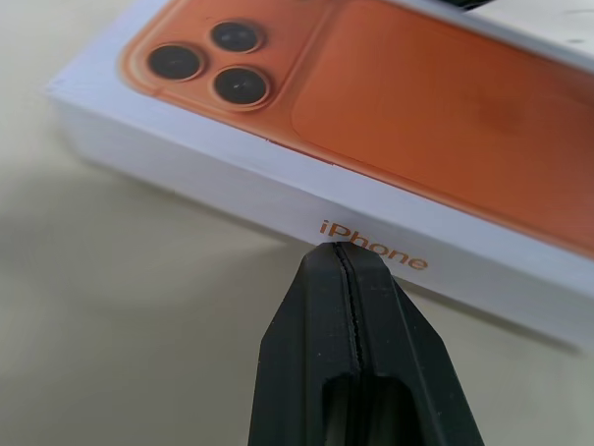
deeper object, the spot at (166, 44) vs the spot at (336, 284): the spot at (166, 44)
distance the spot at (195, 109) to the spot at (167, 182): 2.3 centimetres
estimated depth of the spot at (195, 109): 9.1 centimetres
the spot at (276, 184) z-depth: 8.6 centimetres
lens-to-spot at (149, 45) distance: 9.8 centimetres
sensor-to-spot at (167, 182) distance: 10.3 centimetres
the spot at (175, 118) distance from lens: 8.9 centimetres
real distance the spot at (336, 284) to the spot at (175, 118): 5.3 centimetres
